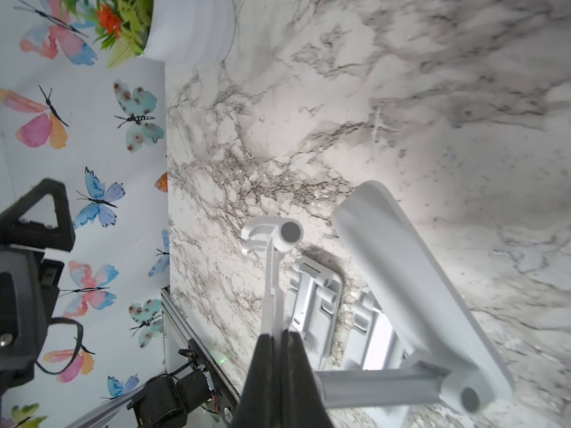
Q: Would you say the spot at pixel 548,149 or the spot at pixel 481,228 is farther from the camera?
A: spot at pixel 481,228
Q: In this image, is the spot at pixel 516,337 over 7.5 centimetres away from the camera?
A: yep
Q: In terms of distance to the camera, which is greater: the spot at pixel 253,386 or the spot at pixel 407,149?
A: spot at pixel 407,149
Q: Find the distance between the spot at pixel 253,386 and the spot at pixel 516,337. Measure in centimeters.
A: 20.5
